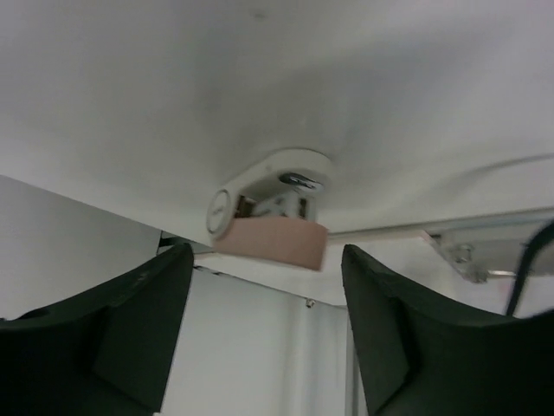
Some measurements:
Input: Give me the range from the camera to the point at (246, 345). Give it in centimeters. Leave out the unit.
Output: 41.6
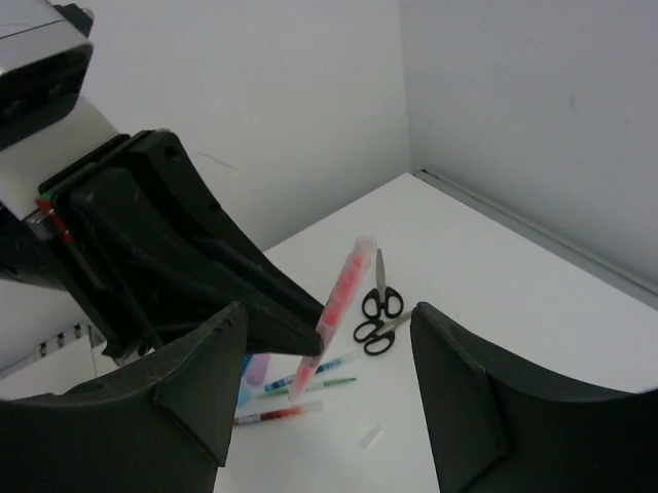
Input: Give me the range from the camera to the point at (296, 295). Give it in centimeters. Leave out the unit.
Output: 19.9
